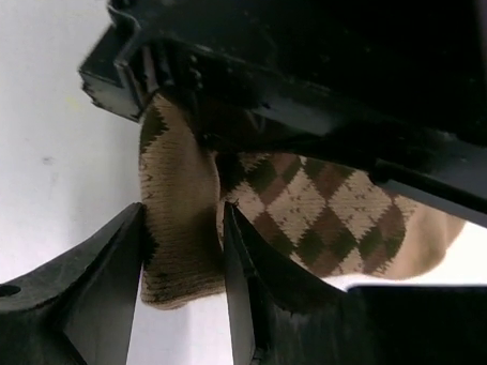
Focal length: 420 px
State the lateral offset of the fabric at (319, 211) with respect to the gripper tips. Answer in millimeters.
Roughly 58 mm right for the fabric at (319, 211).
